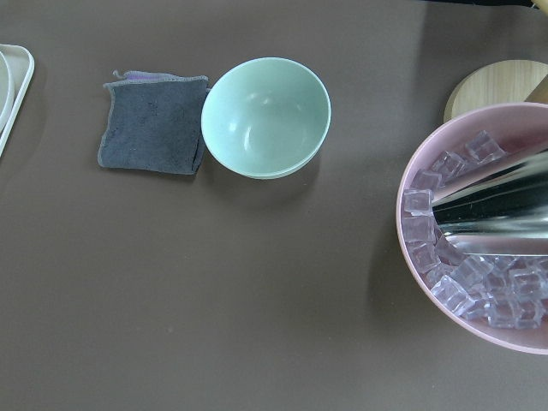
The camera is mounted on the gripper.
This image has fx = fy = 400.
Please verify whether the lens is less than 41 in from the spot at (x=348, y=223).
yes
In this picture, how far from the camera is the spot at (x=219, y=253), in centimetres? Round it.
The camera is 43 cm from the spot at (x=219, y=253).
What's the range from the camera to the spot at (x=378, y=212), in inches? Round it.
The spot at (x=378, y=212) sits about 16 in away.
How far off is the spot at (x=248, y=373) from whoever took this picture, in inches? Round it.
About 15 in from the camera.
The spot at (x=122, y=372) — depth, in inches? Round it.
It's roughly 16 in from the lens.
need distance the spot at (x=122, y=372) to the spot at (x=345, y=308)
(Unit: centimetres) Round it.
Close to 24 cm.
